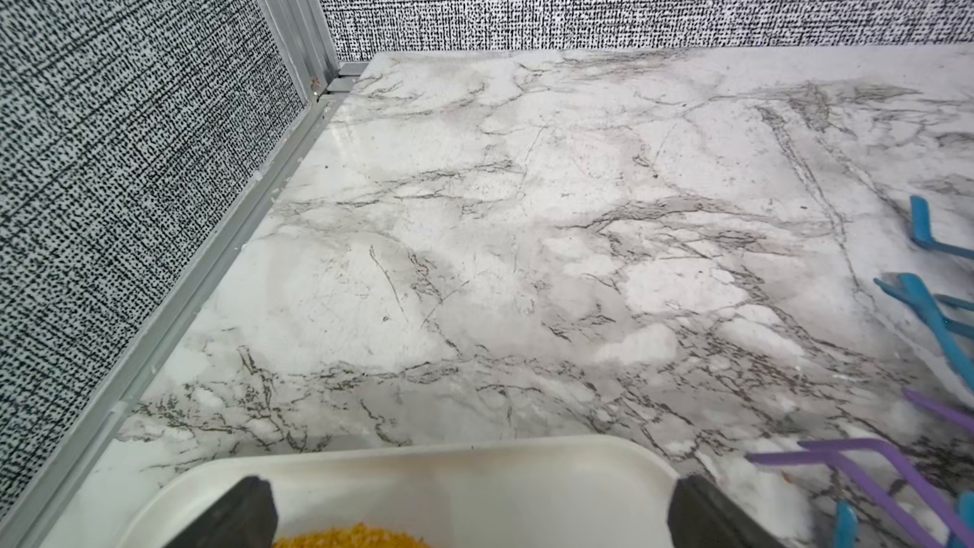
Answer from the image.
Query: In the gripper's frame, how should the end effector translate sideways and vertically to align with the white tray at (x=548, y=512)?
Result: right 3.2 cm and down 6.4 cm
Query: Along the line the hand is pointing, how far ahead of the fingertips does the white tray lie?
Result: 3.8 cm
